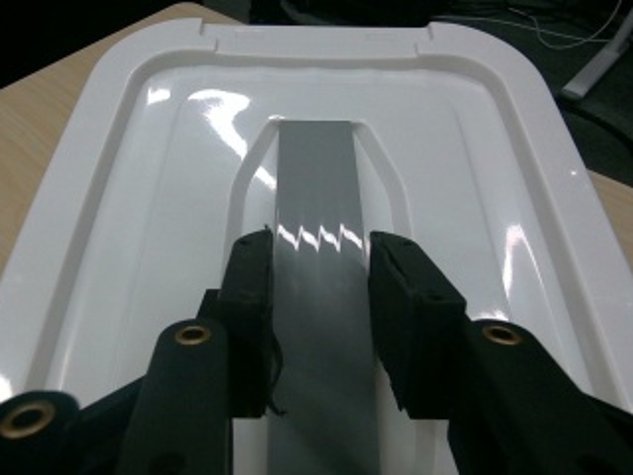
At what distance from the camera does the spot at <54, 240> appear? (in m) 0.108
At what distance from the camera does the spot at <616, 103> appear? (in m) 1.512
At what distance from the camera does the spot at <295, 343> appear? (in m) 0.095
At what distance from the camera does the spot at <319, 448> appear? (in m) 0.085
